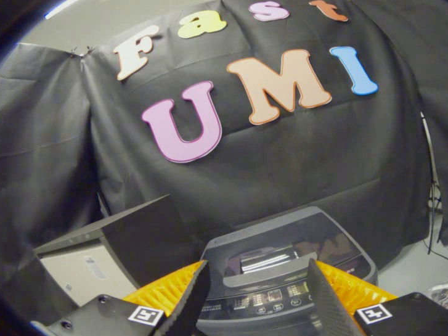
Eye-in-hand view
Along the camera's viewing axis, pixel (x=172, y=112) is 75.0 cm out.
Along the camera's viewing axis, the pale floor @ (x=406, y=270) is 58.7 cm out.
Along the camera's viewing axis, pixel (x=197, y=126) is 73.8 cm out.
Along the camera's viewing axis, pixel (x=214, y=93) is 71.1 cm out.
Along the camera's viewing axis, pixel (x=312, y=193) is 68.4 cm out.
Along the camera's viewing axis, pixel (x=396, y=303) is 4.3 cm out.
